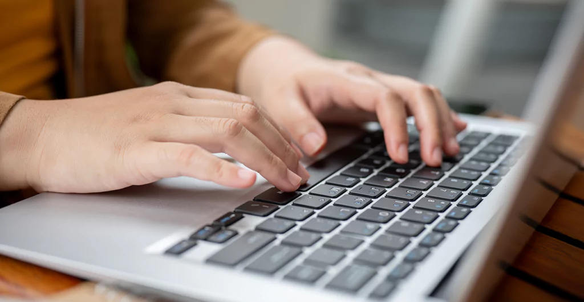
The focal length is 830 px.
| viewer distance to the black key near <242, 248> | 17 inches. |
